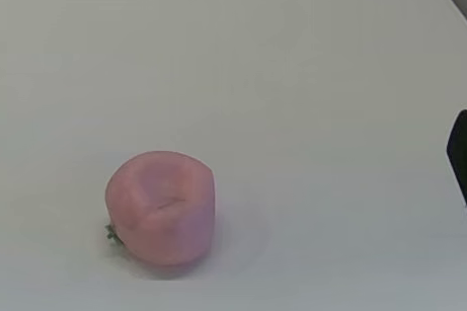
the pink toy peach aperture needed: 5.7 cm
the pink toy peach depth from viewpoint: 34.5 cm
